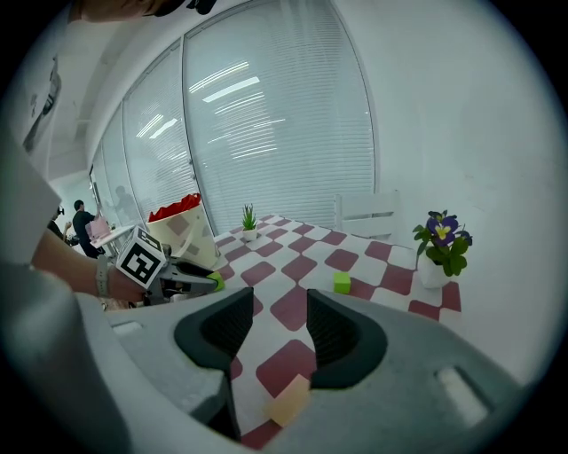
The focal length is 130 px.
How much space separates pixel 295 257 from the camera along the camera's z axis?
0.376m

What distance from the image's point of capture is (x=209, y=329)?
49 millimetres

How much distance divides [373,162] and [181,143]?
3.915 ft

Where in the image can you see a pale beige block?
[288,403]

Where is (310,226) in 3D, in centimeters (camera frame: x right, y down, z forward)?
(11.6, 0.9, 55.4)

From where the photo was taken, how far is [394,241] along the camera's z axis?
661mm

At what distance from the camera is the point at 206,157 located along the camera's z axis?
74.6 centimetres

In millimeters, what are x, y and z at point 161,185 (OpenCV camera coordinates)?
(-1018, -324, 873)

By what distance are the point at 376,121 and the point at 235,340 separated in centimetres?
85.9

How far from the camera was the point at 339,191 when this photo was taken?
683 mm

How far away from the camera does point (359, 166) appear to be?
60.7 cm

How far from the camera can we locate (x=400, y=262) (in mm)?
265

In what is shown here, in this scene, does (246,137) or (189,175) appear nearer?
(246,137)

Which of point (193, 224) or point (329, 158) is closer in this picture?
point (193, 224)

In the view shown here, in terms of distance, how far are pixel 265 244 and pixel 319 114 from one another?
0.668m

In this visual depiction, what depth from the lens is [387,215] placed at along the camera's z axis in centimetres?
63.0

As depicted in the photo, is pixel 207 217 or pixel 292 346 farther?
pixel 207 217

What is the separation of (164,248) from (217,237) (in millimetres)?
377
